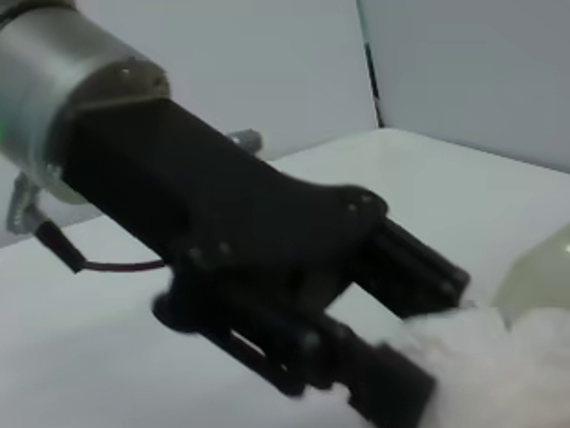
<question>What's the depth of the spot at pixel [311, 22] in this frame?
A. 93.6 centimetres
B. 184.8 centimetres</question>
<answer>A.</answer>
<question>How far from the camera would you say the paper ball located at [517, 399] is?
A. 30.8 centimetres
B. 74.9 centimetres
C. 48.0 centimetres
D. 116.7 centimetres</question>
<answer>A.</answer>
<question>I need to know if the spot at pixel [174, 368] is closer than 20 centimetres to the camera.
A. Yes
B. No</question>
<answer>B.</answer>
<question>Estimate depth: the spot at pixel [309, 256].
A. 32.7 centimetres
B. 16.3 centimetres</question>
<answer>A.</answer>
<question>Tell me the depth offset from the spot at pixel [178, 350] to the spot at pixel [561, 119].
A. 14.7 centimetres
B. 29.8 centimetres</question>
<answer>A.</answer>
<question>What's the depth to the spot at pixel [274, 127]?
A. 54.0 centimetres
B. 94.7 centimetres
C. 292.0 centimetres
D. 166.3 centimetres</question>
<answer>B.</answer>
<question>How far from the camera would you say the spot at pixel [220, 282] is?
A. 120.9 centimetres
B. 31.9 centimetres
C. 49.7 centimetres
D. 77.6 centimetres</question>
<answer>B.</answer>
